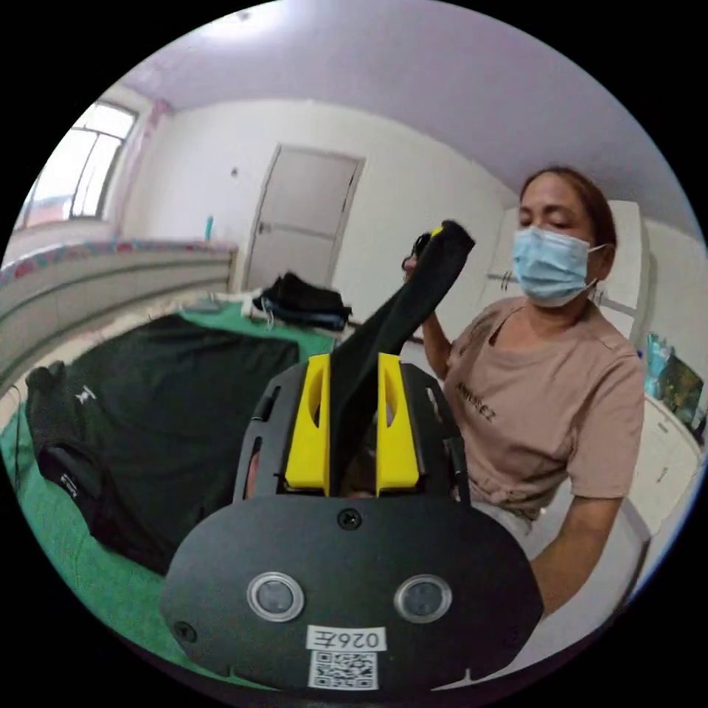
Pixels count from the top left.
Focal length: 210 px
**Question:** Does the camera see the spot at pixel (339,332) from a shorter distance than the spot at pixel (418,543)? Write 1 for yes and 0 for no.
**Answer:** 0

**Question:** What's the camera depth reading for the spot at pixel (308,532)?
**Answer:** Around 4.2 cm.

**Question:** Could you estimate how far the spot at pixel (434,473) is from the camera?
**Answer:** Around 6.3 cm.

